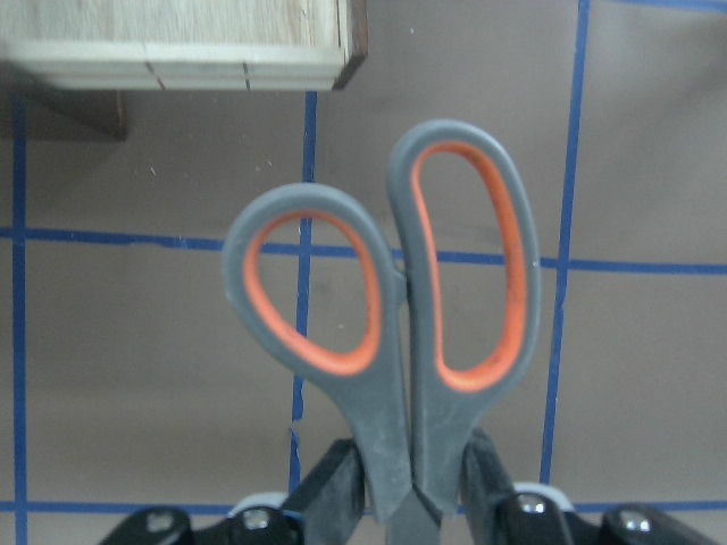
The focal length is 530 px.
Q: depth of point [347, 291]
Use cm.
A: 47 cm
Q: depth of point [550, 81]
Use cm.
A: 47 cm
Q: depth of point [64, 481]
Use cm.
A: 46 cm
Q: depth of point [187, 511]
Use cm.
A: 48 cm
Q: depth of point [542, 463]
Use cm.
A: 51 cm
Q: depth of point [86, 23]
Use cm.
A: 31 cm
